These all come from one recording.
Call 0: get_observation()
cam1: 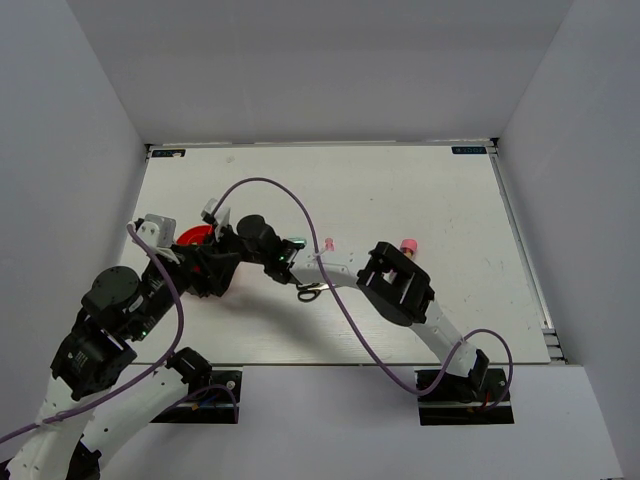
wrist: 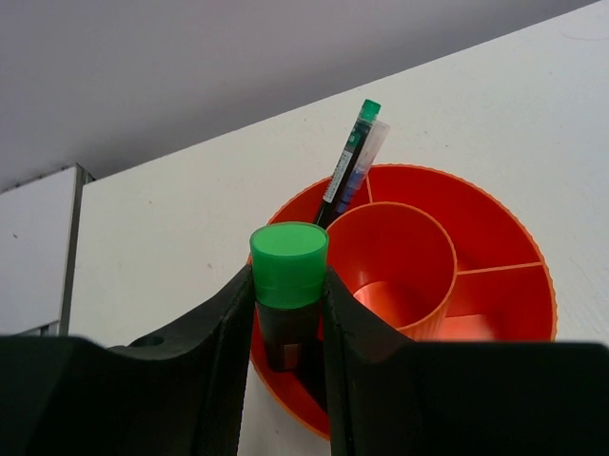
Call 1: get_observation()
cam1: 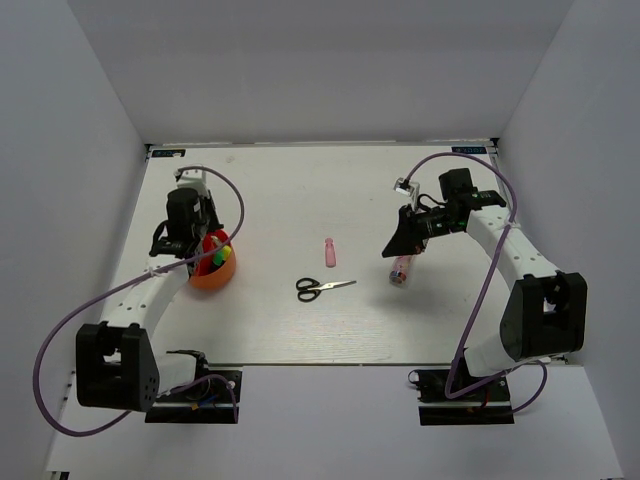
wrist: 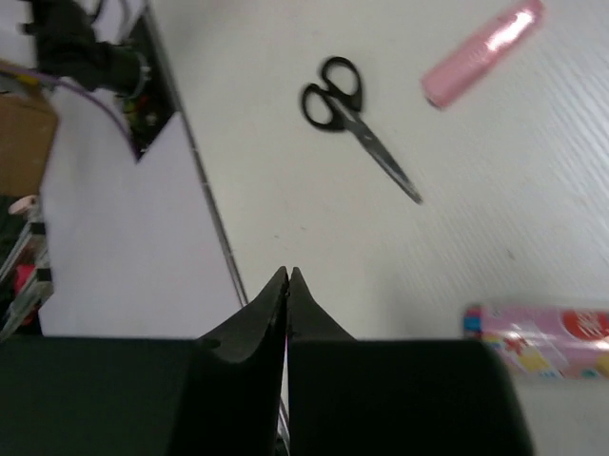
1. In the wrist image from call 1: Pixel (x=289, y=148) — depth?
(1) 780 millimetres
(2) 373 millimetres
(2)
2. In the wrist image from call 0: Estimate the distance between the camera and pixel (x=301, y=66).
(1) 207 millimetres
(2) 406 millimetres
(2)
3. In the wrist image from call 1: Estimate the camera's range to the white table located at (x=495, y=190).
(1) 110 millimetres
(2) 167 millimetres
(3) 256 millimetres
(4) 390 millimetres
(3)
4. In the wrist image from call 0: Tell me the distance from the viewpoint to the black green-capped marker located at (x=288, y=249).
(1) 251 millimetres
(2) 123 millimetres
(2)
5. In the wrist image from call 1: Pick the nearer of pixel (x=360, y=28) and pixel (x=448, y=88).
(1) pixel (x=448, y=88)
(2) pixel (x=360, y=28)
(1)
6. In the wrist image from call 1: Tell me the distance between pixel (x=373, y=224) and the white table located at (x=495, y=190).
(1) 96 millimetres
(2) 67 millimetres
(1)
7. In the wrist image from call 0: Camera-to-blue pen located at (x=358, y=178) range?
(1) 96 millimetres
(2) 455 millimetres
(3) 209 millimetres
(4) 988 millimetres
(3)
